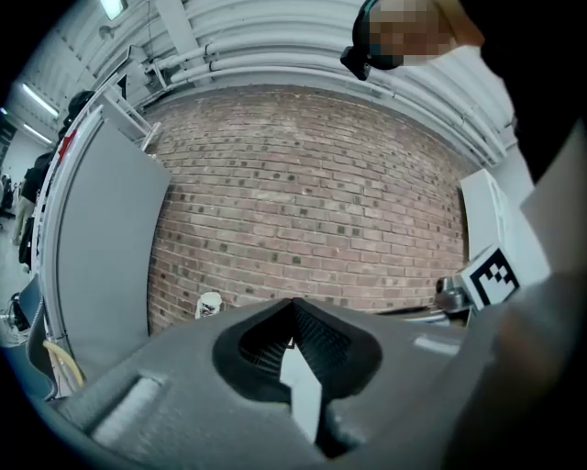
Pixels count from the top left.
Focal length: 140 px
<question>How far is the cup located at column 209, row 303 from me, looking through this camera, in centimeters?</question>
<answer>Its depth is about 48.2 cm.</answer>
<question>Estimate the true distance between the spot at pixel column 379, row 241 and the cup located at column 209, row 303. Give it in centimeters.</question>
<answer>I'd say 84.7 cm.</answer>
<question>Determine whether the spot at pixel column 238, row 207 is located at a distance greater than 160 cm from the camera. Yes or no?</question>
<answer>no</answer>
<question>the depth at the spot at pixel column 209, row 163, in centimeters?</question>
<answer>About 70.8 cm.</answer>
